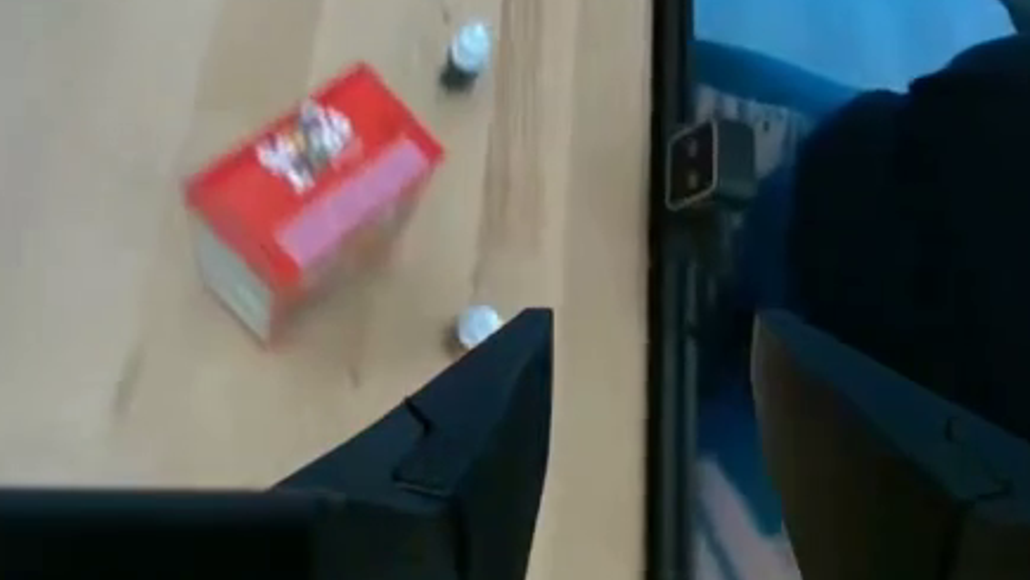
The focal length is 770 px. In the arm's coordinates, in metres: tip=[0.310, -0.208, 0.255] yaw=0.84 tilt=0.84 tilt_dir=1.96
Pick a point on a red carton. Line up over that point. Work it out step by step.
Red carton: pixel (301, 202)
Spot straight below the gripper: (340, 460)
Gap right in the image ≈ -0.040 m
Gap up in the image ≈ 0.067 m
Image right, in the arm's axes = (cos(yaw), sin(yaw)) = (cos(0.84), sin(0.84)) = (0.667, 0.745)
Image up, in the arm's axes = (-sin(yaw), cos(yaw)) = (-0.745, 0.667)
Move = gap right × image right + gap up × image up = -0.040 × (0.667, 0.745) + 0.067 × (-0.745, 0.667) = (-0.077, 0.015) m
New position = tip + move = (0.310, -0.208) + (-0.077, 0.015) = (0.233, -0.193) m
Distance to move = √((-0.077)² + 0.015²) = 0.078 m
Lined up before moving (within 0.02 m)? 0.078 ≥ 0.02, so no
